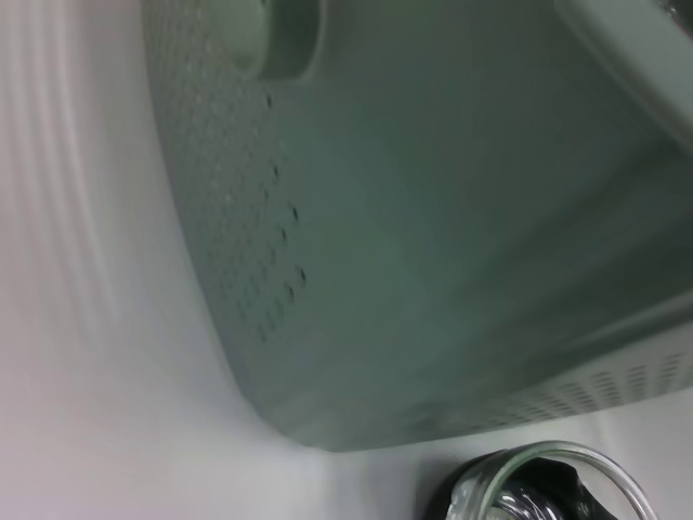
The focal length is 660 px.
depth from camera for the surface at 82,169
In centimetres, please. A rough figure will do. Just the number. 24
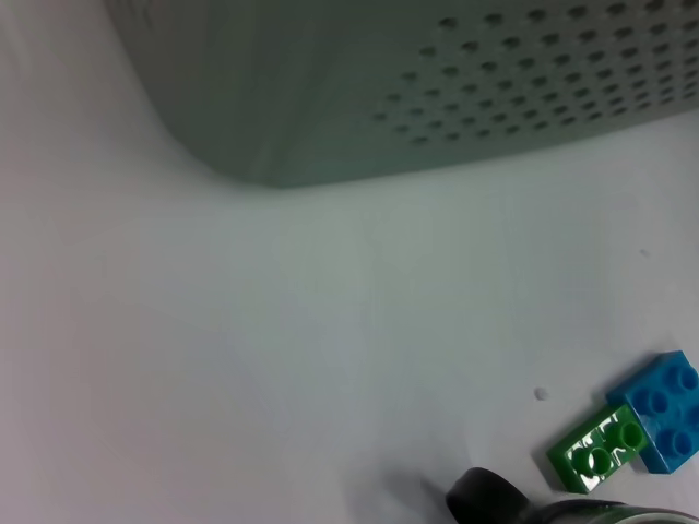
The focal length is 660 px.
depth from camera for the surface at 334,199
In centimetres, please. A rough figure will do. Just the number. 22
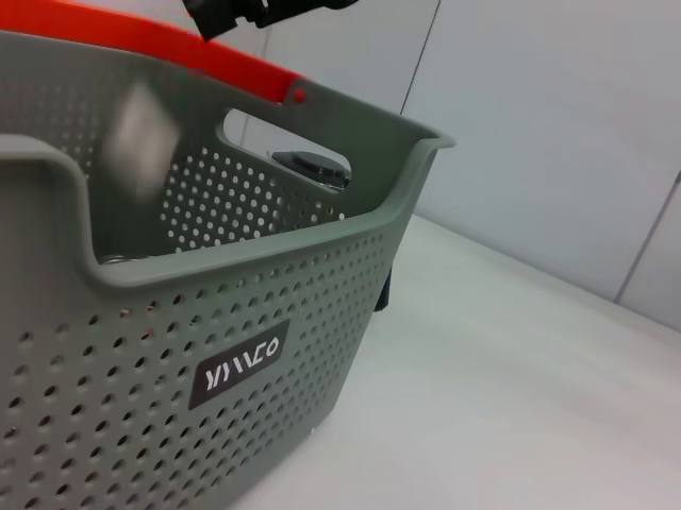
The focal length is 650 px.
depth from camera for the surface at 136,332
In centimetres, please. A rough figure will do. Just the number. 20
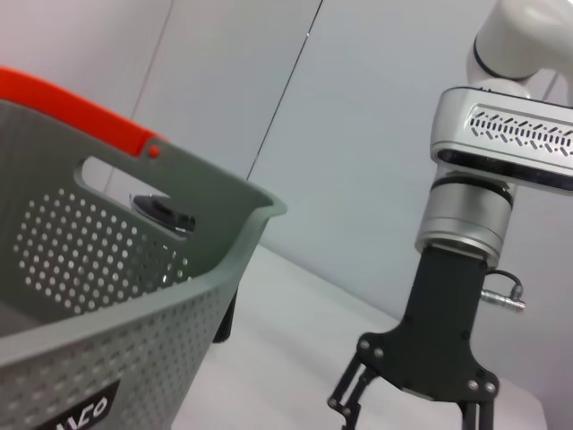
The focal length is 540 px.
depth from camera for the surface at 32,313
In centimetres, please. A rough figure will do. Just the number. 45
